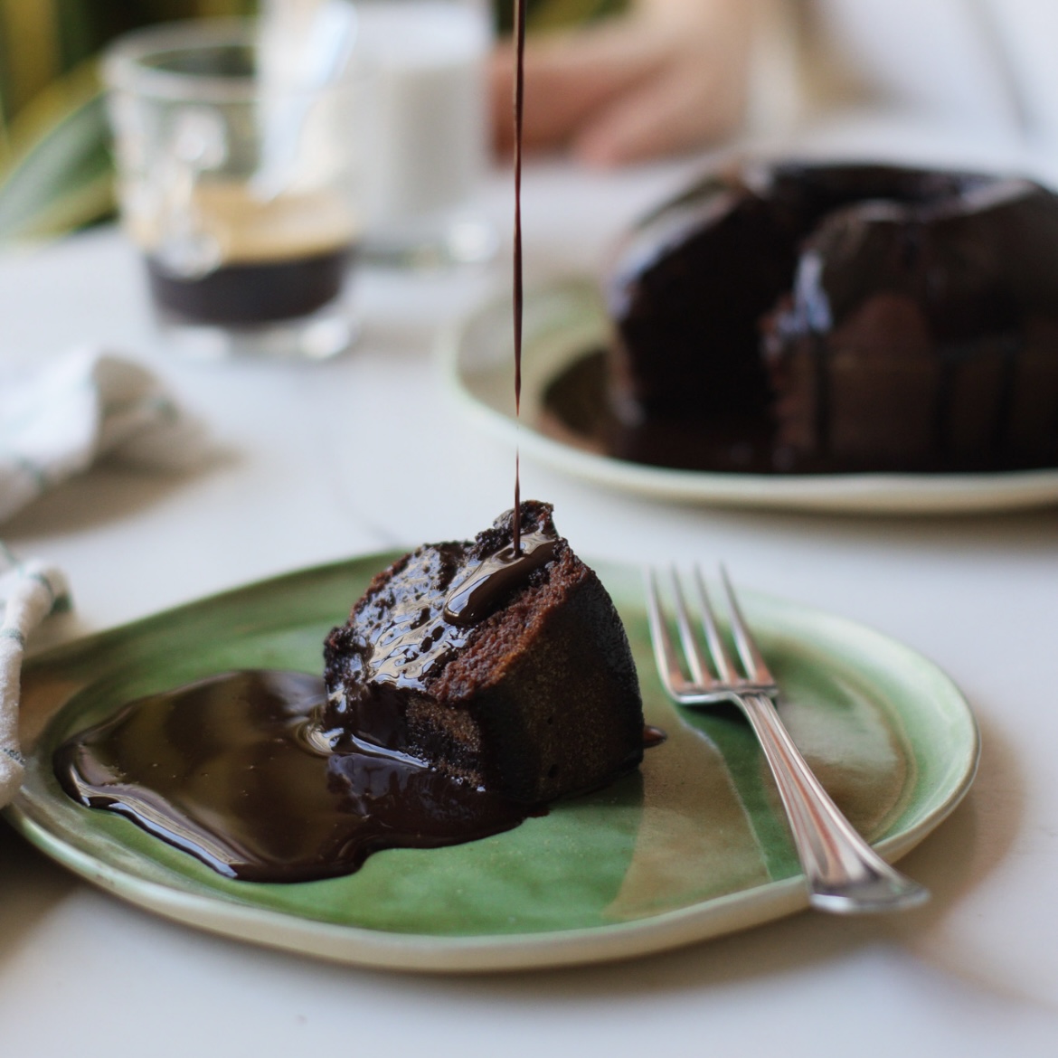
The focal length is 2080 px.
(1) Distance from camera to the silver fork: does it exceed 20 cm?
Solution: Yes
(2) Please give distance of the slice of chocolate cake at pixel x=491, y=665 from the silver fork at pixel x=796, y=781. Roughly is fine.
Solution: 6 cm
(3) For the glass tumbler rim at pixel x=193, y=84 and the spot at pixel x=701, y=536, how much farther from the camera is the first? Roughly is fine.
Solution: 11 cm
